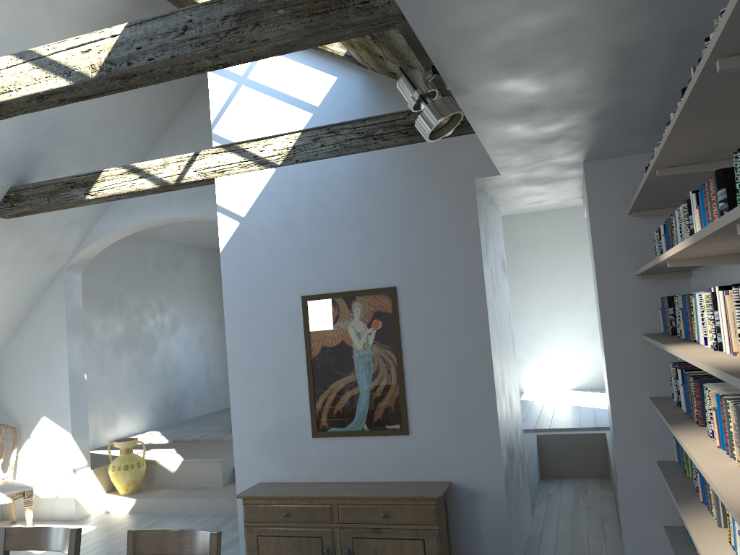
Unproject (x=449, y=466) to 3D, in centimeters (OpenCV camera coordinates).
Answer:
(55, 130, 440)

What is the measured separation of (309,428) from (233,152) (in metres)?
2.22

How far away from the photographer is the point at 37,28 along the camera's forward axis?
4.88 m

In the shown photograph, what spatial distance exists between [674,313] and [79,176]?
187 inches

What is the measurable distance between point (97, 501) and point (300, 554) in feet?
12.6

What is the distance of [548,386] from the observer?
409 inches

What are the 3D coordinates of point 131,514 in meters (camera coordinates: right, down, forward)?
(-2.59, 2.57, 6.94)

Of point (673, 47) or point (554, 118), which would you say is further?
point (554, 118)

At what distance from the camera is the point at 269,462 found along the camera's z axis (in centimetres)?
482

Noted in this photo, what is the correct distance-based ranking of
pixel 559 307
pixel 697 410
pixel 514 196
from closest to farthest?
pixel 697 410 < pixel 514 196 < pixel 559 307

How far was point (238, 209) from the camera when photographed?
197 inches

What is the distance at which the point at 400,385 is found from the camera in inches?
178

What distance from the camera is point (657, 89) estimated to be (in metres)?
2.88

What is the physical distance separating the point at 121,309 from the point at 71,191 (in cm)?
422

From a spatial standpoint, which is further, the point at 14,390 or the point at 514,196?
the point at 14,390

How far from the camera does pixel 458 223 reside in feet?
14.6

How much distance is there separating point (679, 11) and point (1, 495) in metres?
7.15

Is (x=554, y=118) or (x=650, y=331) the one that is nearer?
(x=554, y=118)

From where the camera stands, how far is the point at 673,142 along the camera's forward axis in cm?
230

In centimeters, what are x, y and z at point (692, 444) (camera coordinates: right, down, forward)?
(133, 69, 264)

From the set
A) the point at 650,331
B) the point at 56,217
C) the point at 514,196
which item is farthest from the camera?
the point at 56,217

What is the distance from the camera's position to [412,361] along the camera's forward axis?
14.8ft

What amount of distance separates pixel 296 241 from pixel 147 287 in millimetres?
6011
